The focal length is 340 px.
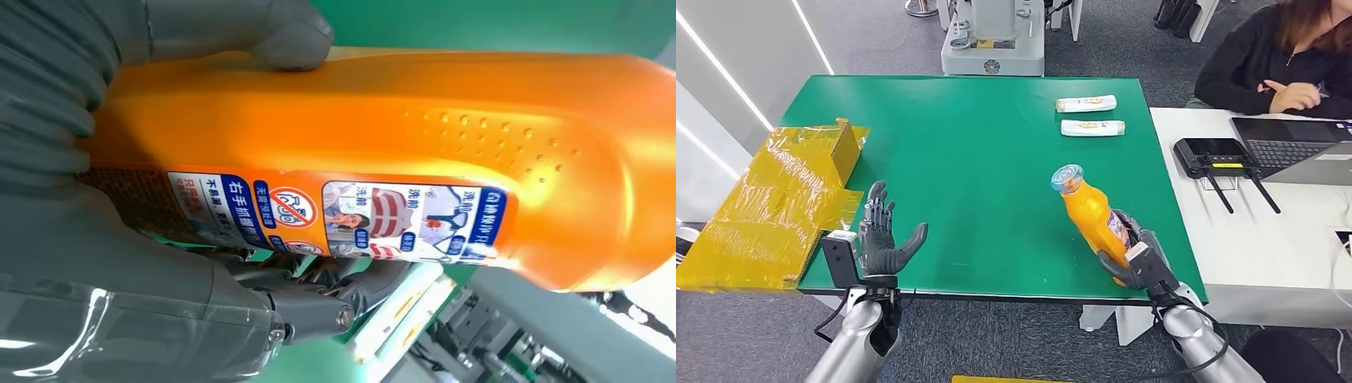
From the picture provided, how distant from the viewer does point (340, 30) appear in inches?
9.36
